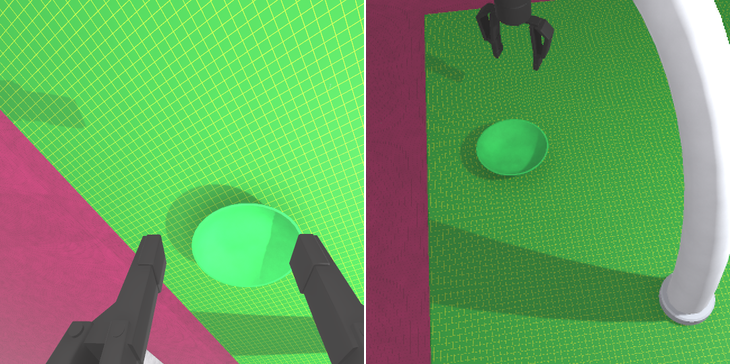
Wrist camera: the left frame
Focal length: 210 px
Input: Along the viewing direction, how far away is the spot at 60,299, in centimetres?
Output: Around 169.9 cm
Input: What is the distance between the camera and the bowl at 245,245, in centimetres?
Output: Around 29.8 cm
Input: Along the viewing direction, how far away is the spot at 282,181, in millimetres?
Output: Around 249 mm
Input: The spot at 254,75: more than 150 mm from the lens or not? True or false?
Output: True
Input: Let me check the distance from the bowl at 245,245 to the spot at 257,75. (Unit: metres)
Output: Around 0.225 m
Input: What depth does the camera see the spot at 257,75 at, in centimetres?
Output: Around 20.5 cm
